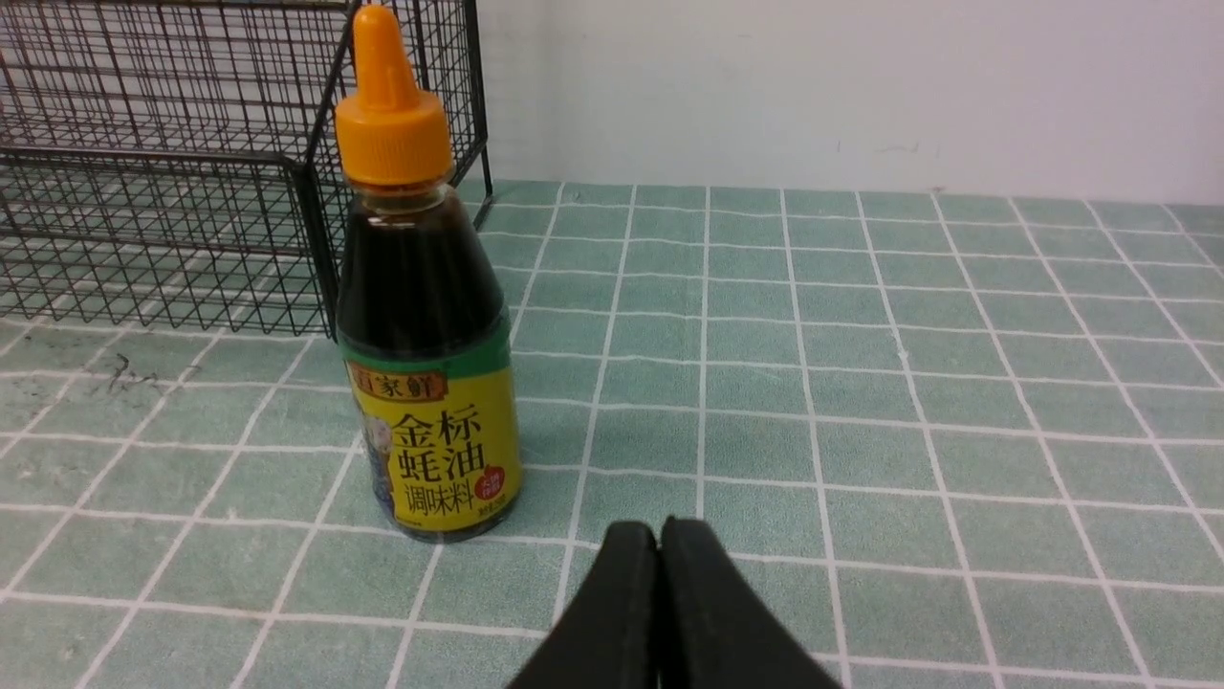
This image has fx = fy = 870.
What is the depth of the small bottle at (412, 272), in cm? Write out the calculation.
True span ≈ 4.7 cm
Opposite edges: (340, 290), (486, 255)
Span in pixels = √((486 − 340)² + (290 − 255)²) = 150 px
Distance = focal length × true span ÷ span in pixels = 870 × 4.7 ÷ 150 = 27.3 cm
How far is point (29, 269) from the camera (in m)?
0.477
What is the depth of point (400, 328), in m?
0.270
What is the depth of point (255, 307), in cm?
45.5
